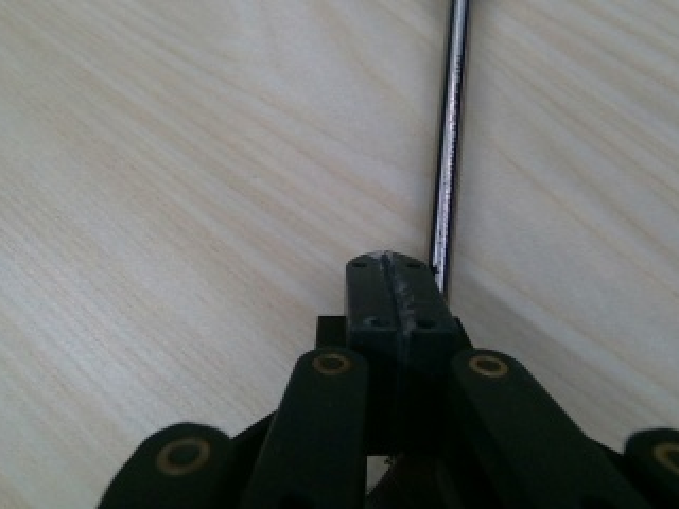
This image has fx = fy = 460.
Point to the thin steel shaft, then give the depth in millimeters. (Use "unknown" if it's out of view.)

(450,136), 122 mm

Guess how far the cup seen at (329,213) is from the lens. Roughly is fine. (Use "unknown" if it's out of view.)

unknown

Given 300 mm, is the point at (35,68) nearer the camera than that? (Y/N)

Y.

